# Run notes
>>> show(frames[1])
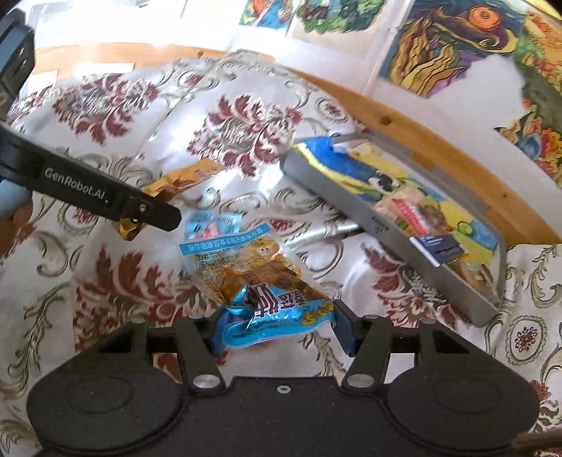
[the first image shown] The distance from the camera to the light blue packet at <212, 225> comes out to 0.304 m.
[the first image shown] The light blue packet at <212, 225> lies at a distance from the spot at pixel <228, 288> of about 0.184 m.
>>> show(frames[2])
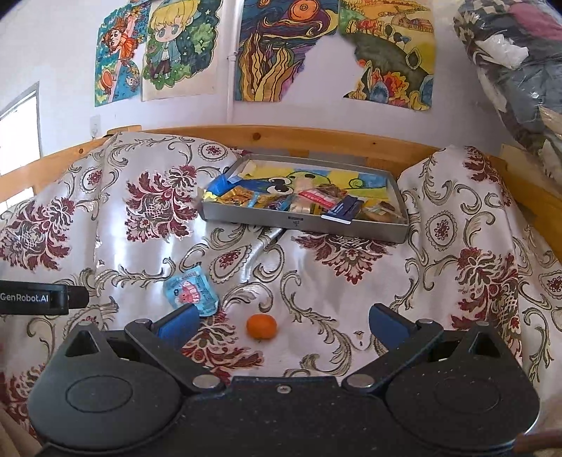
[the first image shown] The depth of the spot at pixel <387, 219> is 0.288 m.
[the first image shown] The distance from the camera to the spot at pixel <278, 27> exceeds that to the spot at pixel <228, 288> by 0.470 m.
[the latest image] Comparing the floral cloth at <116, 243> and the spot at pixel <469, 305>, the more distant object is the floral cloth at <116, 243>.
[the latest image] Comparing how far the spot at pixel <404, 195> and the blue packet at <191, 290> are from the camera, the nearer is the blue packet at <191, 290>.
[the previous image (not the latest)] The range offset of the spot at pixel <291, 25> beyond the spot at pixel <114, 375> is 0.528 m.
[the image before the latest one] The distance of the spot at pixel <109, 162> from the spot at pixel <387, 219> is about 0.384 m.
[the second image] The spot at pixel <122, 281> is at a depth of 0.329 m.
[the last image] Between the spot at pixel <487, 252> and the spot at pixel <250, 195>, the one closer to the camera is the spot at pixel <487, 252>.
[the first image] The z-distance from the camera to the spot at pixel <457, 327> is 0.232 m.
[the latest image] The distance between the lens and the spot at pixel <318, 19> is 0.499 m.
